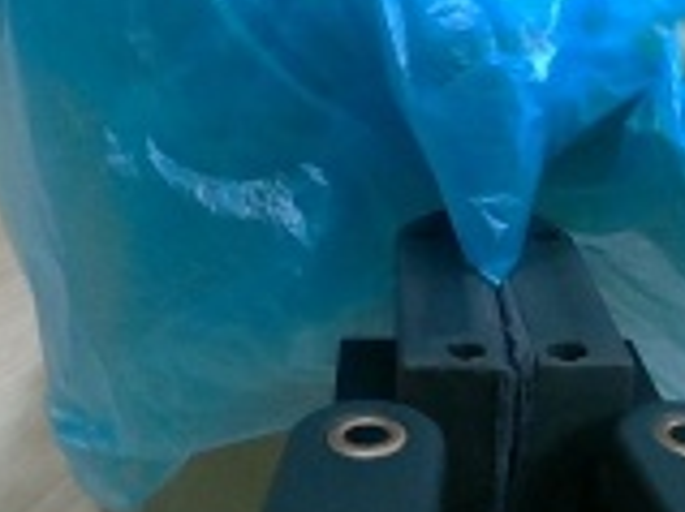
which farther the point at [596, 479] or the point at [592, 15] ... the point at [592, 15]
the point at [480, 174] z distance from camera ... 9.3 cm
depth at the point at [96, 23] ... 12.5 cm
the point at [299, 268] camera distance ... 11.9 cm
nearer to lens (the point at [488, 397] / the point at [342, 157]) ... the point at [488, 397]
point-to-point distance the point at [596, 479]–the point at [342, 157] ... 4.5 cm
d(the point at [96, 23], the point at [480, 174]) ... 6.1 cm
